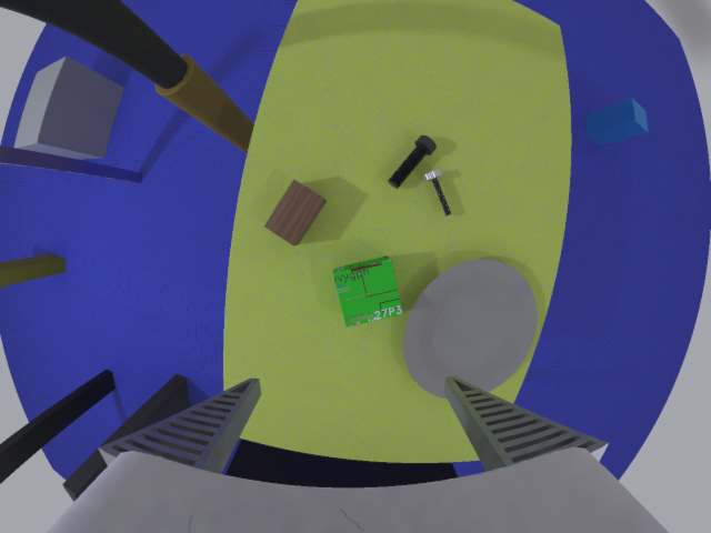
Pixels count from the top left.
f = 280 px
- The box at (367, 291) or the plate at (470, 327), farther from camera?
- the plate
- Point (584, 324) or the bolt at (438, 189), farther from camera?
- point (584, 324)
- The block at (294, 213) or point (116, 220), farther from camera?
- point (116, 220)
